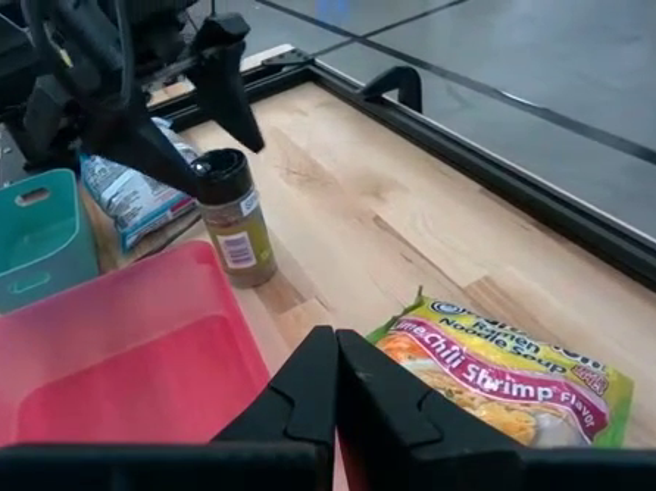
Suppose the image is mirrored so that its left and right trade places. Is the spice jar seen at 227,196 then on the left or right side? right
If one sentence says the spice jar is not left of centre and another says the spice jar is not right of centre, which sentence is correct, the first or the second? the second
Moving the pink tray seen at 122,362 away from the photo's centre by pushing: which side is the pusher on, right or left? right
